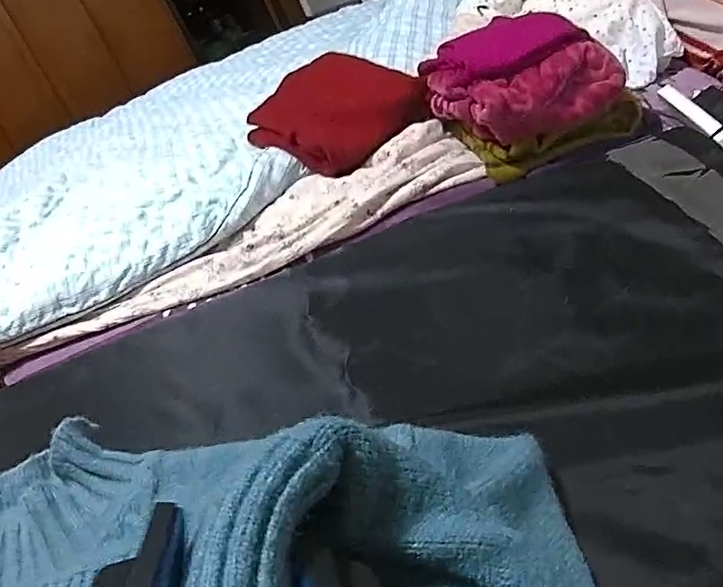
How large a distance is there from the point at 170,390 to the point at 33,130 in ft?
9.76

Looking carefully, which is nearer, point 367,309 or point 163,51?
point 367,309

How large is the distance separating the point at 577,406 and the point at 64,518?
0.684 feet

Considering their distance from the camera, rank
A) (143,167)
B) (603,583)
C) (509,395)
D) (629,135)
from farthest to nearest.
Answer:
(143,167) > (629,135) > (509,395) > (603,583)

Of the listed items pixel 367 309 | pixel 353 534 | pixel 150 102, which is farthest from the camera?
pixel 150 102

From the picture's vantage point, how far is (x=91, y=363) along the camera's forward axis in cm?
29.8

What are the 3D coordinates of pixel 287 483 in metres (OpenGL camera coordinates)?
(-0.014, -0.037, -0.102)

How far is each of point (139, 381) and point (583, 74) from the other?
2.195 ft

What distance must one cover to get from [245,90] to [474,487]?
50.95 inches

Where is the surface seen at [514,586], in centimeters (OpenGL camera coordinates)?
(4.1, -6.8, -11.8)

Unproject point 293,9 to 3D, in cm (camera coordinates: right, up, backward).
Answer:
(-36.0, 195.7, -342.9)

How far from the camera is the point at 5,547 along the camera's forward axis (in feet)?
0.60

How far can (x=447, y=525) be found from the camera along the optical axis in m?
0.13

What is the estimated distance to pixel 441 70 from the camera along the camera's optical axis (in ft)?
2.69

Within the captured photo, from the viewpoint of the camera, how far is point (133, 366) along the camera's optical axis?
0.924 ft

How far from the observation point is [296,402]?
22.8 cm

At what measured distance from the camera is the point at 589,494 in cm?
16.1

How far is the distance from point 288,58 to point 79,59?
1800 mm

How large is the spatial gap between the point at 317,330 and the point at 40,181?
130.7 centimetres

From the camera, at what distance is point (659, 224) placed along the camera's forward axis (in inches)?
9.99

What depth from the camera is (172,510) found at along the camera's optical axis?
10.3cm

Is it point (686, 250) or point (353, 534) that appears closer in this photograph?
point (353, 534)
